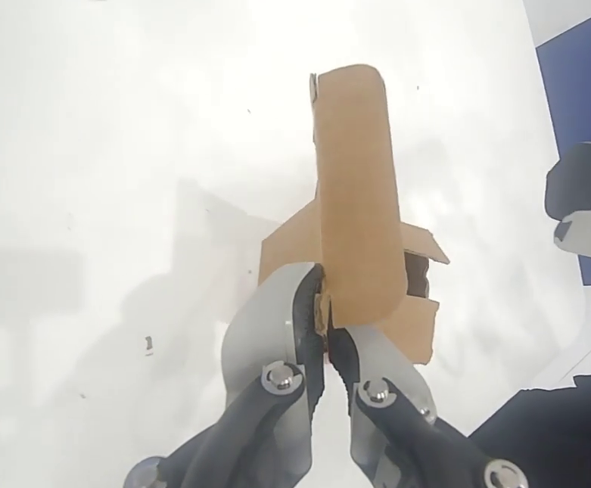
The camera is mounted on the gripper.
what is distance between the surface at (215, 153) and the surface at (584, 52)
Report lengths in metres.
approx. 0.585 metres
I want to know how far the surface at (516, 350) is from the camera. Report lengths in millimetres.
approx. 374 millimetres
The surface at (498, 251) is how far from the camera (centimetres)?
approx. 37.5 centimetres
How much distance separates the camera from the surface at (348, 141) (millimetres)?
approx. 125 millimetres
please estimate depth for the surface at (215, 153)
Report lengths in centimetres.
approx. 25.5 centimetres
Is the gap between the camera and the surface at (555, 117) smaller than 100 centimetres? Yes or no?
yes
